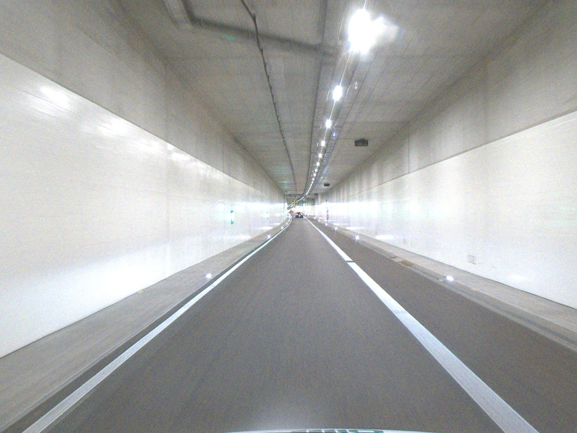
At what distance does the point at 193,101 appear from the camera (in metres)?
17.1

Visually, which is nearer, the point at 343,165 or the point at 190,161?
the point at 190,161

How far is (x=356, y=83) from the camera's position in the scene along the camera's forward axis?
614 inches

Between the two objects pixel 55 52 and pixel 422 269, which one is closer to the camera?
pixel 55 52

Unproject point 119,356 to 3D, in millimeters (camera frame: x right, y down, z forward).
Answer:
(-1770, 1399, 6160)

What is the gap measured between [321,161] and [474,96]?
85.2 feet

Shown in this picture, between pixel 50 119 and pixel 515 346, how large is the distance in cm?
626

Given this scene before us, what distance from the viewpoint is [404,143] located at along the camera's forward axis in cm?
2469

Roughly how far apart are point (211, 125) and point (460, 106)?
8.84 metres

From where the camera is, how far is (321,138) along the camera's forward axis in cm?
2812

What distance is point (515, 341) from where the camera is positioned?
23.4ft

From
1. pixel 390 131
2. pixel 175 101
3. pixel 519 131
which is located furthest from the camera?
pixel 390 131

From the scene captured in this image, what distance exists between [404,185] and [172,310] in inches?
680

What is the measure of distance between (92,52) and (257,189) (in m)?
31.4

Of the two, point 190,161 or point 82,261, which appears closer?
point 82,261

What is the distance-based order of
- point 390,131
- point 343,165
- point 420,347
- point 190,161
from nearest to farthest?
point 420,347 < point 190,161 < point 390,131 < point 343,165

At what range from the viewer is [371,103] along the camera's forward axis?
19202 millimetres

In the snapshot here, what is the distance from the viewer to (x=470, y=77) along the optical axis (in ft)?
48.8

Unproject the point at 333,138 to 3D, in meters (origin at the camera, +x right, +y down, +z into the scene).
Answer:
(2.09, -3.43, 26.75)

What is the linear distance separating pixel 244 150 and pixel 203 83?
15573 mm

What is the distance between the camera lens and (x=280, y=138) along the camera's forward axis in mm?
27734

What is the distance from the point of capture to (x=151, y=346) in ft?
22.2

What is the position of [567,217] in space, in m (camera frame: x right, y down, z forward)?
(4.62, 0.02, 9.49)
